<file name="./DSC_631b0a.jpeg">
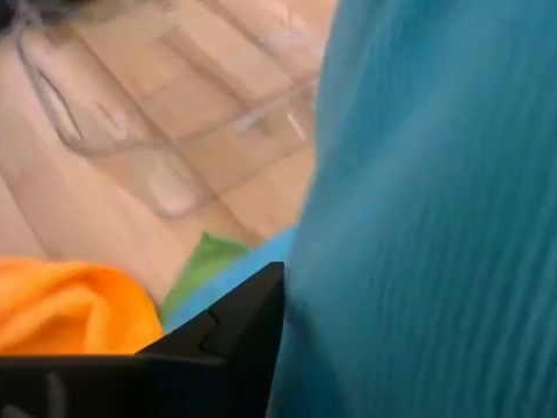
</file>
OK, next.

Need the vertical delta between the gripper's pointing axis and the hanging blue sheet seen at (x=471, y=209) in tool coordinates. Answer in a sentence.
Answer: The hanging blue sheet seen at (x=471, y=209) is 1.3 in up.
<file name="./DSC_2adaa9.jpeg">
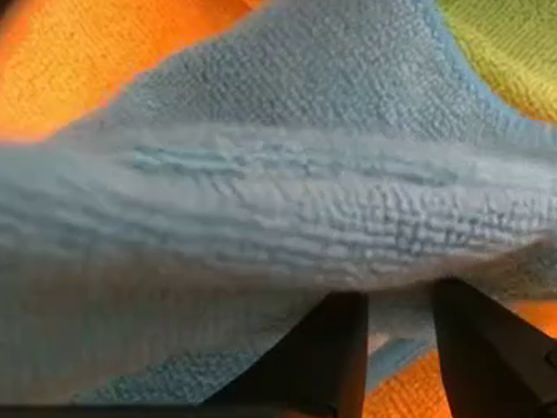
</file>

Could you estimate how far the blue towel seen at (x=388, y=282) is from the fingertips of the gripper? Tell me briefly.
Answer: roughly 0.6 in
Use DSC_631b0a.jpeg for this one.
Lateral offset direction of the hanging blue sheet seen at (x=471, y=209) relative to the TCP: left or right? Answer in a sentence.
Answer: The answer is right.
